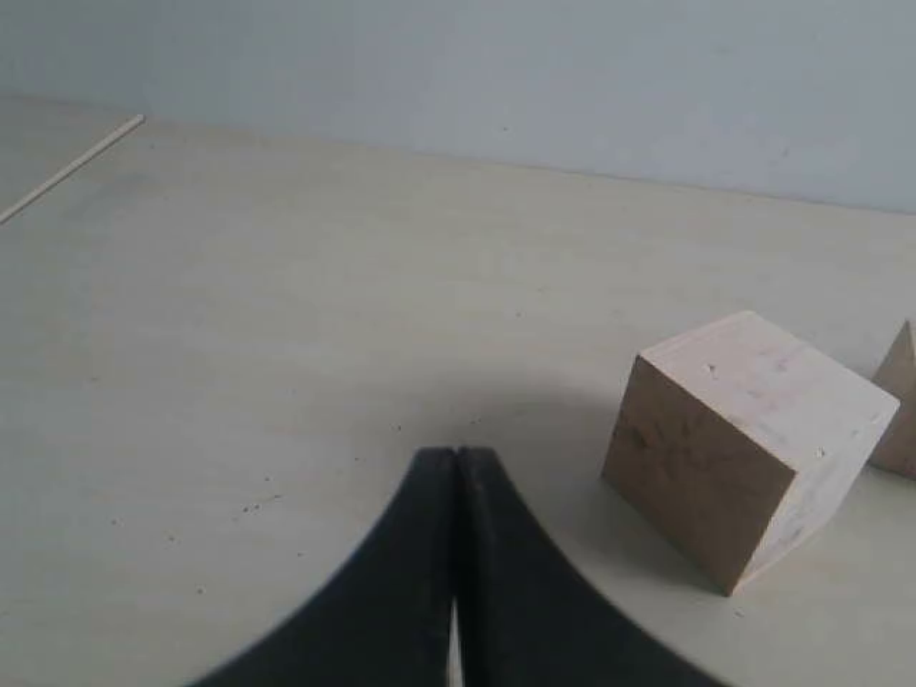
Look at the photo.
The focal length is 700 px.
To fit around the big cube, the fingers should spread 111 mm.
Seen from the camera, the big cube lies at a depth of 263 mm.
